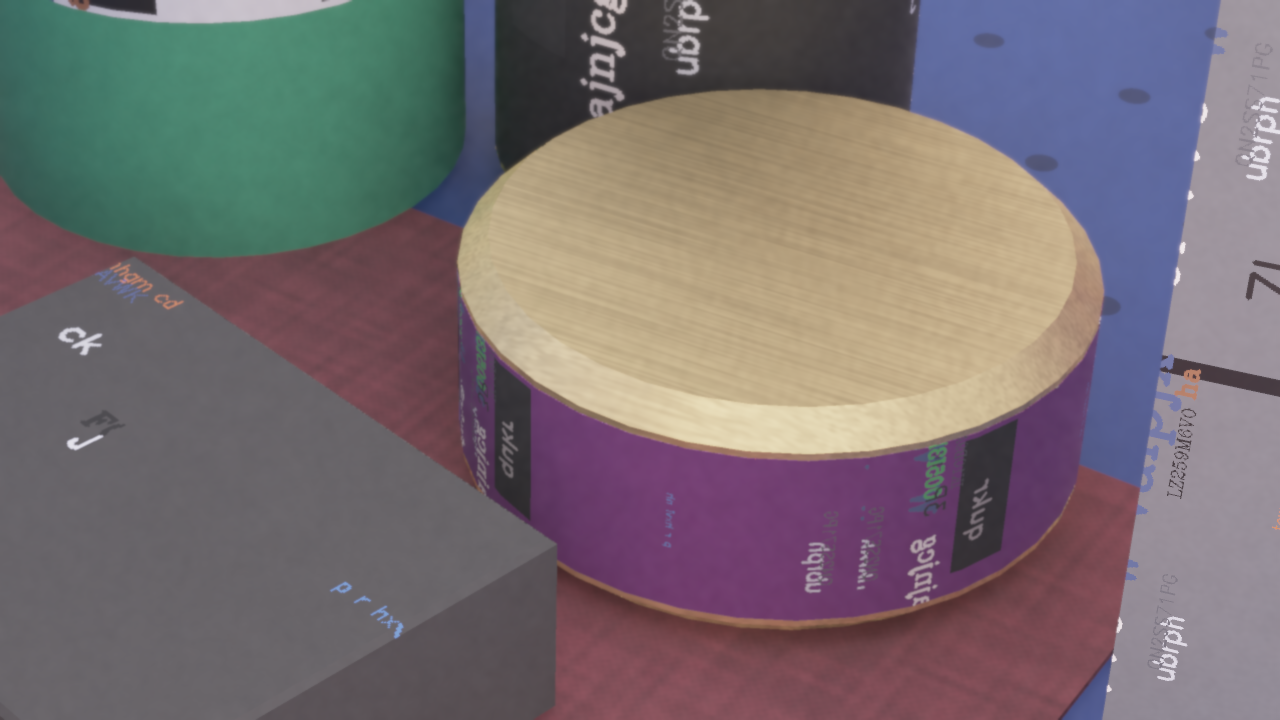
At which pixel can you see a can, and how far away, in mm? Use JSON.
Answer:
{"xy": [776, 356], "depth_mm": 339}

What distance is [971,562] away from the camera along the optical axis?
0.35m

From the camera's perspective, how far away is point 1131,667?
0.24 m

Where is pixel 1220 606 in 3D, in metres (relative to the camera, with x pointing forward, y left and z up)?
(0.233, -0.049, -0.021)

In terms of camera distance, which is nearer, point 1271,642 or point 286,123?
point 1271,642

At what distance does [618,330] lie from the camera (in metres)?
0.34

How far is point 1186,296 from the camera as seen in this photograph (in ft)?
0.71

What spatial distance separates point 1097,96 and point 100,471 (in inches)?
8.13

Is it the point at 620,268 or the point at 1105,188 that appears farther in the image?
the point at 1105,188

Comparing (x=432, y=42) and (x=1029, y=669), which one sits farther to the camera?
(x=432, y=42)

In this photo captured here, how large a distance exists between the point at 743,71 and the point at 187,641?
0.14 meters

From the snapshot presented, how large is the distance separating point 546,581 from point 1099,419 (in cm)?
10.3

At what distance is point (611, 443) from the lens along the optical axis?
33.6 cm

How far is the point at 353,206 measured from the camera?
42.1cm

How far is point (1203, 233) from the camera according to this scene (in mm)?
214

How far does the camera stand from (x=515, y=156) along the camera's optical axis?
1.402 feet

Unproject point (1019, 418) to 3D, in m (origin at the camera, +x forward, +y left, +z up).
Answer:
(0.339, -0.047, -0.007)
